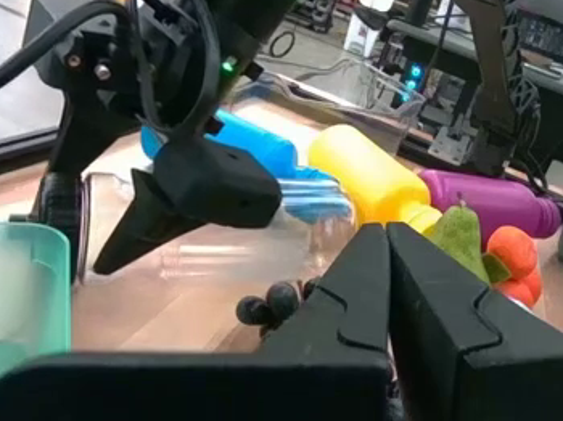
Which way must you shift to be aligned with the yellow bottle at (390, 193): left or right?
right
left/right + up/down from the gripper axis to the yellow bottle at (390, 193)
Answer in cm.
3.4 to the right, 14.1 down
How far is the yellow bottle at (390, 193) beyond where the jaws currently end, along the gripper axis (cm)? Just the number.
33.1
